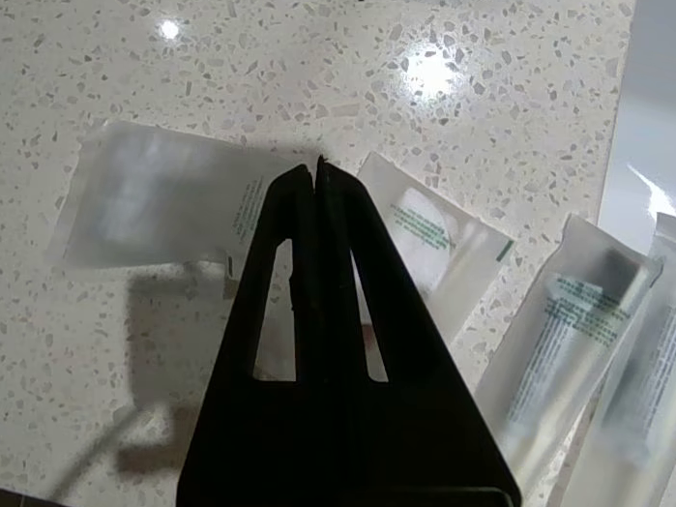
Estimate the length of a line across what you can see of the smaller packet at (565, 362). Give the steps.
Physical size ~ 3.9 cm
Opposite edges: (507, 330), (600, 382)
Size in pixels = sqrt((600 - 507)**2 + (382 - 330)**2) = 107 px
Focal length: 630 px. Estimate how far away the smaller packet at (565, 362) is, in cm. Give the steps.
Distance = focal length * physical size / size in pixels = 630 * 3.9 / 107 = 23.0 cm
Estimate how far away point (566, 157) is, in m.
0.249
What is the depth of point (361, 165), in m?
0.252
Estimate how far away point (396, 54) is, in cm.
25.8
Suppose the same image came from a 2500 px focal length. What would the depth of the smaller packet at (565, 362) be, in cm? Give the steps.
Distance = focal length * physical size / size in pixels = 2500 * 3.9 / 107 = 91.1 cm
